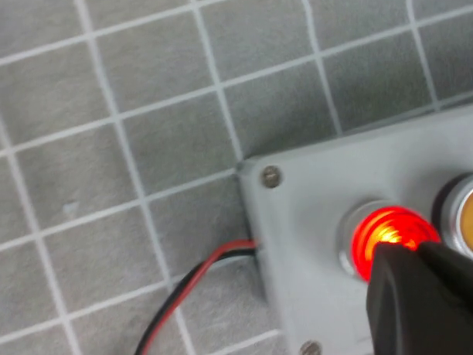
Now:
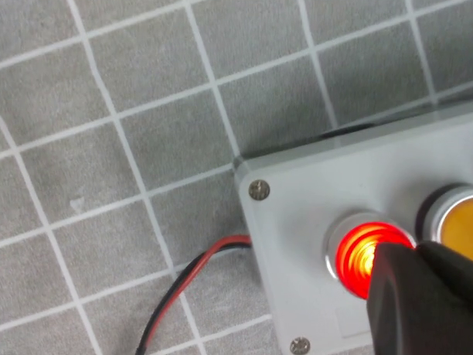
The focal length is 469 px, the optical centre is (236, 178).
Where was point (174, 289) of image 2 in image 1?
[170, 302]
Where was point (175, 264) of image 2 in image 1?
[172, 276]
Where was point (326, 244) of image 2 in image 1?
[340, 235]
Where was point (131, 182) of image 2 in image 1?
[129, 186]
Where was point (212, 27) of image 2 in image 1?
[217, 31]
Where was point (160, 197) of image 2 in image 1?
[159, 202]
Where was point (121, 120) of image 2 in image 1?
[123, 121]
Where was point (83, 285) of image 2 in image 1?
[72, 299]
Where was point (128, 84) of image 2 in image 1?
[130, 85]
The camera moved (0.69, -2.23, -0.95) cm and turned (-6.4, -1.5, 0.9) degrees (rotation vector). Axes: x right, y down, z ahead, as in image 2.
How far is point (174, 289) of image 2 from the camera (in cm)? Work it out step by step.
Same point in image 1: (170, 302)
Lens distortion: small
Without the rotation = (170, 302) rotated by (6.4, 1.5, -0.9) degrees = (185, 248)
Disparity in y = 248 - 289 = -41 px
Pixels from centre = 248 - 178 = 70 px
Depth = (focal length × move down - pixels from centre × move ahead) / disparity = (469 × (-2.23) - 70 × (-0.95)) / (-41) = (-1045.87 - (-66.5)) / (-41) = -979.37 / (-41) = 23.9 cm
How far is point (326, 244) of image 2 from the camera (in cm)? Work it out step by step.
Same point in image 1: (340, 235)
Lens distortion: small
Without the rotation = (340, 235) rotated by (6.4, 1.5, -0.9) degrees = (353, 181)
Disparity in y = 181 - 244 = -63 px
Pixels from centre = 181 - 178 = 3 px
Depth = (focal length × move down - pixels from centre × move ahead) / disparity = (469 × (-2.23) - 3 × (-0.95)) / (-63) = (-1045.87 - (-2.85)) / (-63) = -1043.02 / (-63) = 16.6 cm
